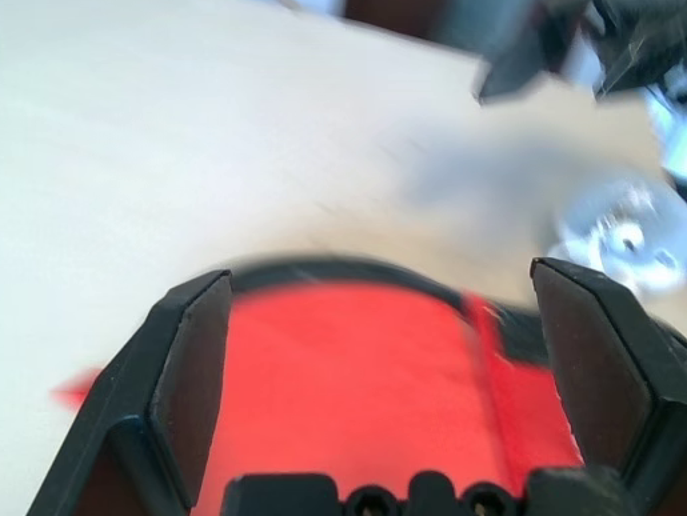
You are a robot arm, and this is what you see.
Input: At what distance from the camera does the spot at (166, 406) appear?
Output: 0.082 meters
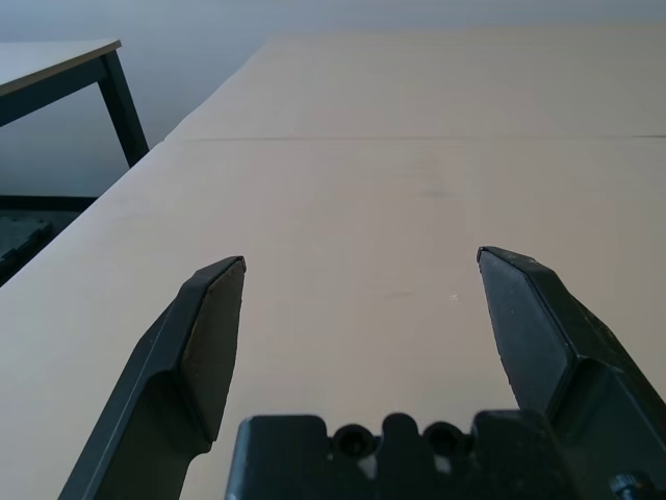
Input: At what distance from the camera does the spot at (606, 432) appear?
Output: 0.072 meters
